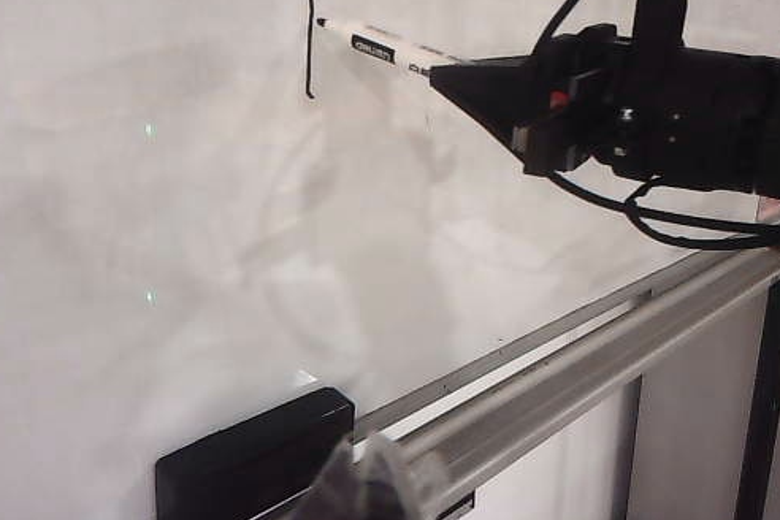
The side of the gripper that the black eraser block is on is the left.
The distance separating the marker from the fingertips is 294 mm.
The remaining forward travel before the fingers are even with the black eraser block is 221 mm.
